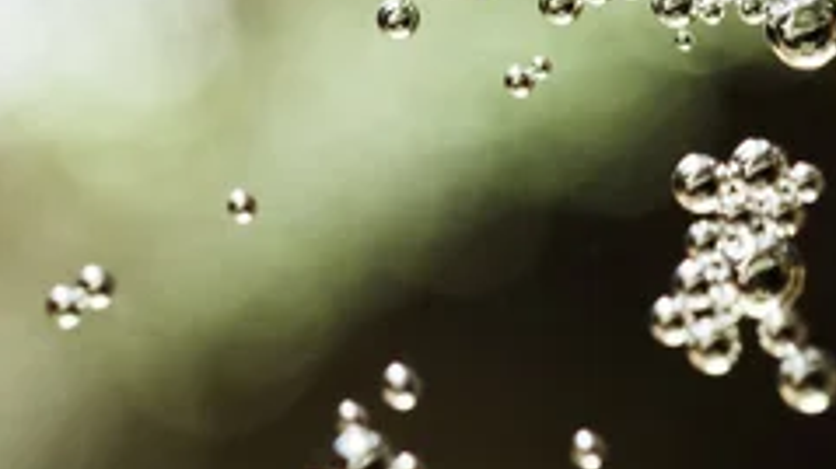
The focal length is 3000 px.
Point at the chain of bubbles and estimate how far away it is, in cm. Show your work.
Position in the image: (746, 271)
Edge pixels: (729, 155), (792, 407)
Size in pixels = √((792 - 729)² + (407 - 155)²) = 260 px
True size ≈ 1.2 cm
Distance = focal length × true size / size in pixels = 3000 × 1.2 / 260 = 13.8 cm
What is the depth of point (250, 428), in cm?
15.7
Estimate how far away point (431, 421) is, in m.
0.147
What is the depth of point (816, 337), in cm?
13.8
